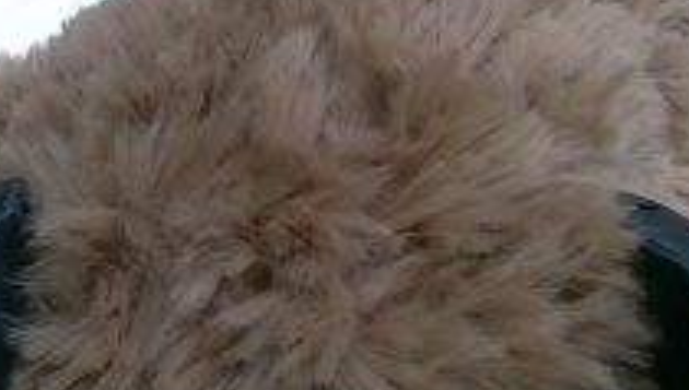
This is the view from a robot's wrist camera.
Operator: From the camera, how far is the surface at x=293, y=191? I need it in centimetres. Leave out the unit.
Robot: 8
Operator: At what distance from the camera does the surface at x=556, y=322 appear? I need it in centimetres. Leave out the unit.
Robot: 8
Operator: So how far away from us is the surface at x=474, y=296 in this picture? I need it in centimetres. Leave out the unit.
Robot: 8
